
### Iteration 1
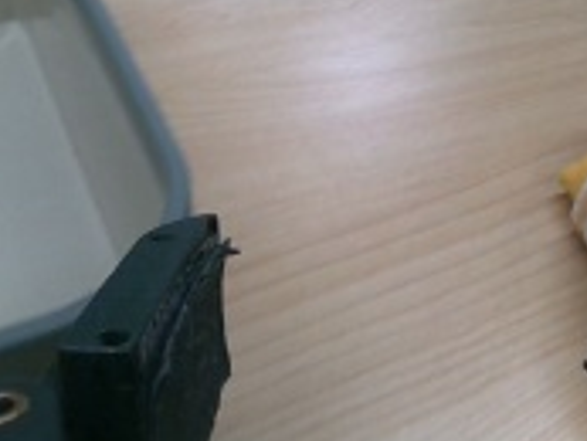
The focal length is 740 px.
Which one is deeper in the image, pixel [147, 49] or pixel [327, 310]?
Pixel [147, 49].

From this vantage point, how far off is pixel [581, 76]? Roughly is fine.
14 inches.

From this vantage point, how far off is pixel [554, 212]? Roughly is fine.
11 inches.


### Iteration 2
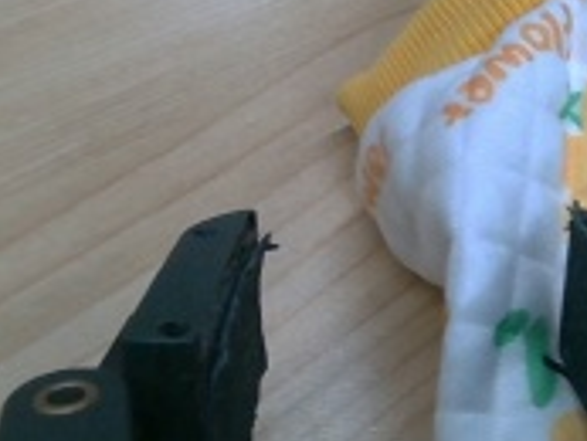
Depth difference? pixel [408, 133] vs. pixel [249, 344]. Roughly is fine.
1 inch.

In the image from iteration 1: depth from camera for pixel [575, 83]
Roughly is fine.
14 inches.


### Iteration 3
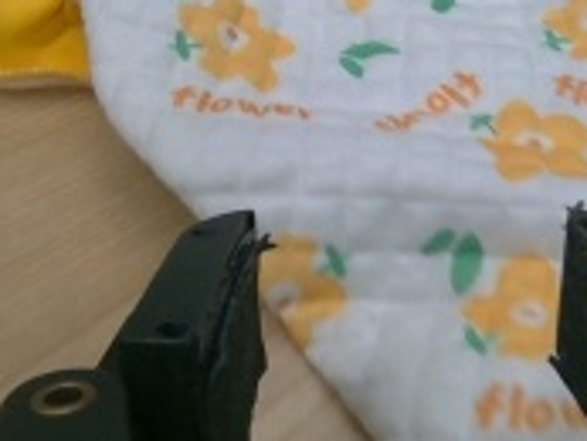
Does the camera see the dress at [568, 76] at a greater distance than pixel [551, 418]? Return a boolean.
True

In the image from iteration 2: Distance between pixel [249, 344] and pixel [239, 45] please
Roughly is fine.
4 inches.

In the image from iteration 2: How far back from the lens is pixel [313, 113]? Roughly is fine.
7 inches.

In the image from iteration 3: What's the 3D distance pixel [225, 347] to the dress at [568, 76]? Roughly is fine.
5 inches.

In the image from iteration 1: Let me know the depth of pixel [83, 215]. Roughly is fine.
11 inches.

